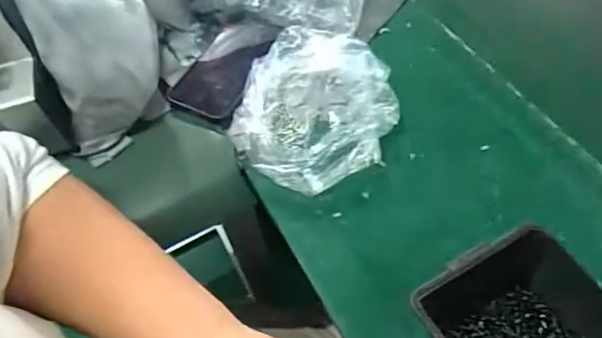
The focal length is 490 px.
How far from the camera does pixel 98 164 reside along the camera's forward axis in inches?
19.02

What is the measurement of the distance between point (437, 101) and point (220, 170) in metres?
0.24

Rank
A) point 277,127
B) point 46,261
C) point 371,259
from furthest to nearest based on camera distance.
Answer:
point 277,127 → point 371,259 → point 46,261

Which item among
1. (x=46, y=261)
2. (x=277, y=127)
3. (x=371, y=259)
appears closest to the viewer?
(x=46, y=261)

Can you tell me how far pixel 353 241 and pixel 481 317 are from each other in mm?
119

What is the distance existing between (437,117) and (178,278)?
309mm

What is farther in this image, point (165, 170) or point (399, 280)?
point (165, 170)

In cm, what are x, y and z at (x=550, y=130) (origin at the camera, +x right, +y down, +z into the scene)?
(24.4, -3.7, 47.8)

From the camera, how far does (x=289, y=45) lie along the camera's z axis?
0.52 metres

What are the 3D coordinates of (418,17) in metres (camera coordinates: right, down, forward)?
(0.137, -0.178, 0.574)

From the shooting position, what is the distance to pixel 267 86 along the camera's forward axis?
500mm

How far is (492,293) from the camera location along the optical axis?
38.3 cm

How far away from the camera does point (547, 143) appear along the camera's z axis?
18.45 inches

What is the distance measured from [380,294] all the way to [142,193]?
240mm

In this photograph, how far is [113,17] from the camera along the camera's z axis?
1.466ft

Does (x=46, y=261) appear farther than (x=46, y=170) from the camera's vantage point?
No

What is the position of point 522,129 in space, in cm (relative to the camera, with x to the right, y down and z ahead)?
(21.8, -3.9, 48.2)

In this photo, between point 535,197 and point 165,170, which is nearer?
point 535,197

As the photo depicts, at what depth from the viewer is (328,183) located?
45.3 centimetres

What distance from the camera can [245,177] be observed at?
47.3 centimetres

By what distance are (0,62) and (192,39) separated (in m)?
0.22

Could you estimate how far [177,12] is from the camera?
1.931ft

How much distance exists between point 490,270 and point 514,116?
0.598ft
